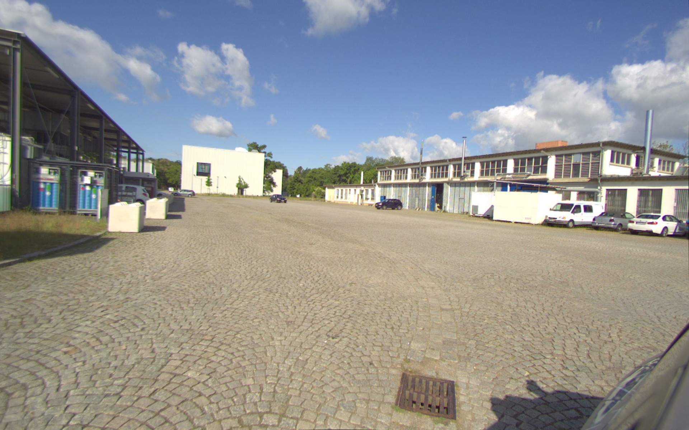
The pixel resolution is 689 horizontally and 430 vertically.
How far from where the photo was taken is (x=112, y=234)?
10.3 metres

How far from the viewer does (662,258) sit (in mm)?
10651

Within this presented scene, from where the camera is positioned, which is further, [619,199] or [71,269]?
[619,199]

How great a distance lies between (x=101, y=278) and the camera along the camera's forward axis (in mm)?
5397

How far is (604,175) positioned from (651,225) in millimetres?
10194

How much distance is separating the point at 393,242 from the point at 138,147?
4888 centimetres

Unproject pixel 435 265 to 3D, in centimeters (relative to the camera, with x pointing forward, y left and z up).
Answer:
(832, -223, -123)

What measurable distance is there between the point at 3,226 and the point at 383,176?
62.4 metres

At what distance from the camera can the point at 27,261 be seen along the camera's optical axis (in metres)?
6.24

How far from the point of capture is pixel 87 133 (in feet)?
108

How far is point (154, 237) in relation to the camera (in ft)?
33.9

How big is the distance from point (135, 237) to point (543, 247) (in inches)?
505

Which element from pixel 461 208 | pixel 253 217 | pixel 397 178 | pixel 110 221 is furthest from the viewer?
pixel 397 178

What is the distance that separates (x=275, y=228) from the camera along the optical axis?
52.6ft

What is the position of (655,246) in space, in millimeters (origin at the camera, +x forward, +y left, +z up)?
(14119, -12496, -1369)

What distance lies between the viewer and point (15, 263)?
19.9ft

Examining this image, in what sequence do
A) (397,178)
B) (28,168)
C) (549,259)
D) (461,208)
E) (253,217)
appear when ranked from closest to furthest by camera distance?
1. (549,259)
2. (28,168)
3. (253,217)
4. (461,208)
5. (397,178)

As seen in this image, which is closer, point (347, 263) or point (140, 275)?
point (140, 275)

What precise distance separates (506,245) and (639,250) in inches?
198

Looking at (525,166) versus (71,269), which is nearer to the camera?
(71,269)

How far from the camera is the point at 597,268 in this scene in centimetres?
825

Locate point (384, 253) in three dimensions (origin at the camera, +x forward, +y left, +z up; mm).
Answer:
(9942, -1233, -1136)

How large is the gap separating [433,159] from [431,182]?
11.5ft
